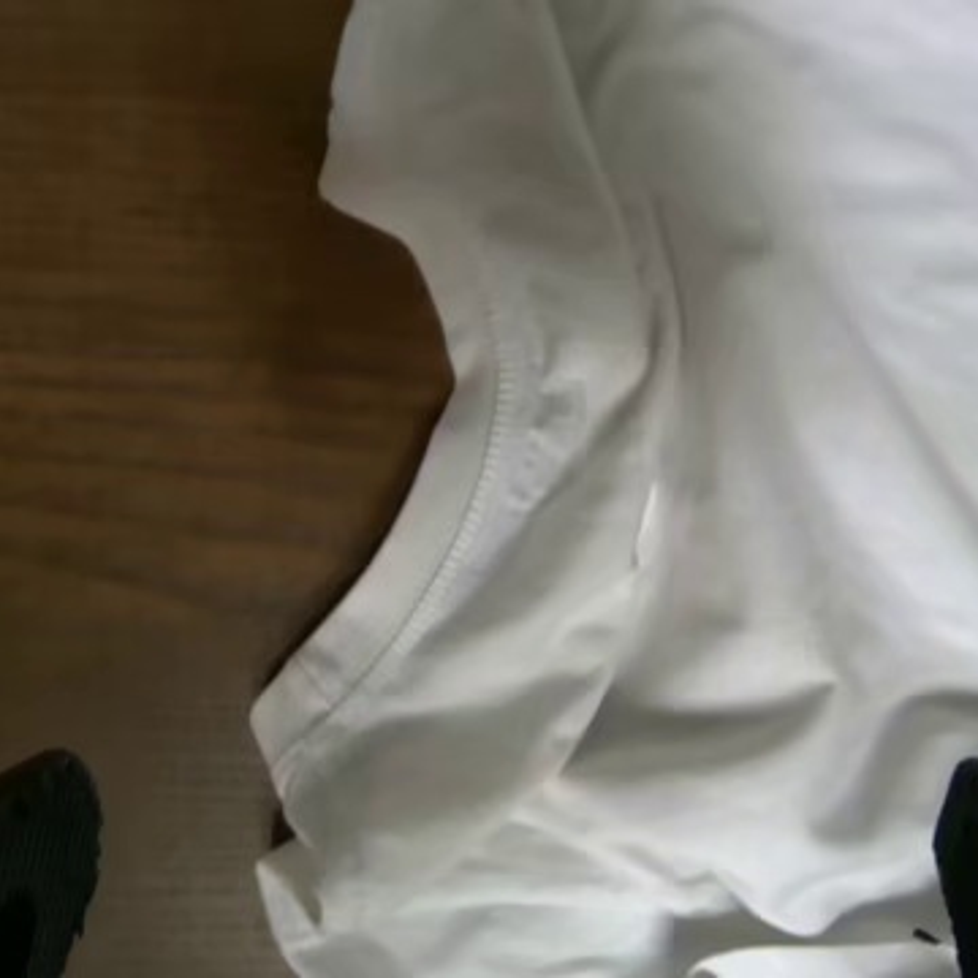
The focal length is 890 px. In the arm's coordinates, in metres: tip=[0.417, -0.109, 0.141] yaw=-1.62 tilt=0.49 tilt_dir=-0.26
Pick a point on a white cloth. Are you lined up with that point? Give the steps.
White cloth: at (889, 501)
Going straight down, the gripper lands at: (445, 625)
Offset right in the picture ~ 0.126 m
Offset up in the picture ~ 0.034 m
Picture right, in the arm's axes = (cos(yaw), sin(yaw)) = (cos(-1.62), sin(-1.62)) = (-0.049, -0.999)
Picture up, in the arm's axes = (-sin(yaw), cos(yaw)) = (0.999, -0.049)
Move = offset right * picture right + offset up * picture up = 0.126 * (-0.049, -0.999) + 0.034 * (0.999, -0.049) = (0.028, -0.128) m
Goal = tip + move = (0.417, -0.109) + (0.028, -0.128) = (0.445, -0.237) m
Distance to move = sqrt(0.028**2 + (-0.128)**2) = 0.131 m
Lined up (within 0.02 m)? 0.131 >= 0.02, so no
